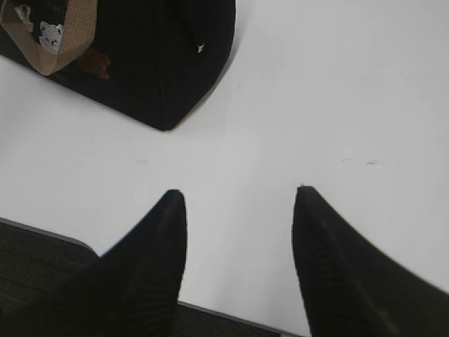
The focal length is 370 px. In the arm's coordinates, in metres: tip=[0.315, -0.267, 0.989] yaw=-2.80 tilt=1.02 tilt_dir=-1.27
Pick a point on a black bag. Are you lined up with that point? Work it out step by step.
Black bag: at (153, 40)
Where the gripper would land if it went straight down: (217, 323)
Offset right in the image ≈ -0.063 m
Offset up in the image ≈ 0.205 m
Image right, in the arm's axes = (cos(yaw), sin(yaw)) = (cos(-2.80), sin(-2.80)) = (-0.942, -0.335)
Image up, in the arm's axes = (-sin(yaw), cos(yaw)) = (0.335, -0.942)
Move = offset right × image right + offset up × image up = -0.063 × (-0.942, -0.335) + 0.205 × (0.335, -0.942) = (0.128, -0.172) m
Target = tip + move = (0.315, -0.267) + (0.128, -0.172) = (0.443, -0.439) m
Distance to move = √(0.128² + (-0.172)²) = 0.214 m
Lined up (within 0.02 m)? 0.214 ≥ 0.02, so no
